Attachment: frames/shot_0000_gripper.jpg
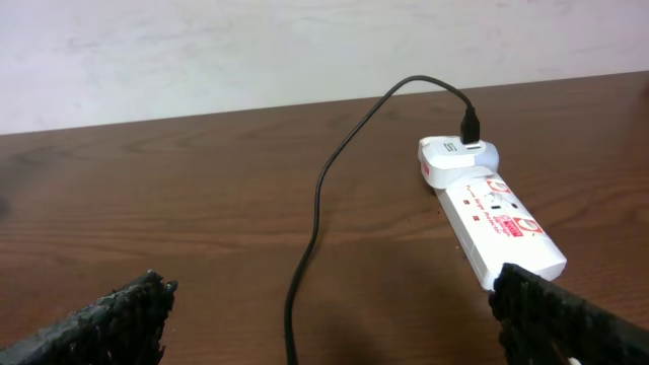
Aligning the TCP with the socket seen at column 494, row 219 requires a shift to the right.
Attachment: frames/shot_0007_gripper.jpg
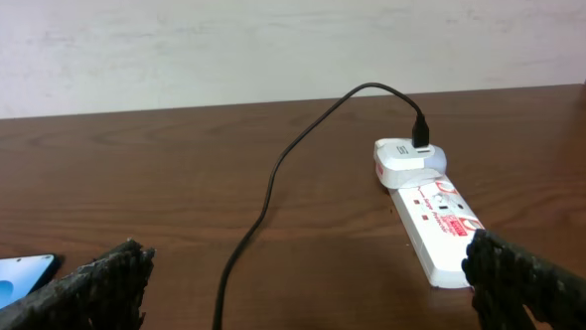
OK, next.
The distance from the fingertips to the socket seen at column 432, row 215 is 24.8 centimeters.
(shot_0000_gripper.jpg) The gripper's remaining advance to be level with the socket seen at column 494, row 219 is 17.3 centimeters.
